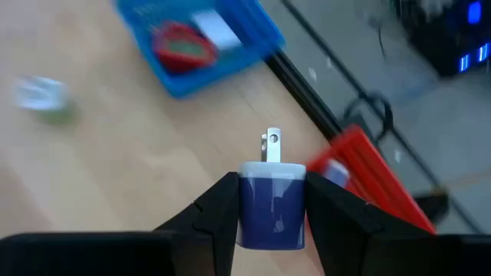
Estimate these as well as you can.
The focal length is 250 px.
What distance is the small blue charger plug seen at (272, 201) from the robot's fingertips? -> Around 1.7 centimeters, I'd say.
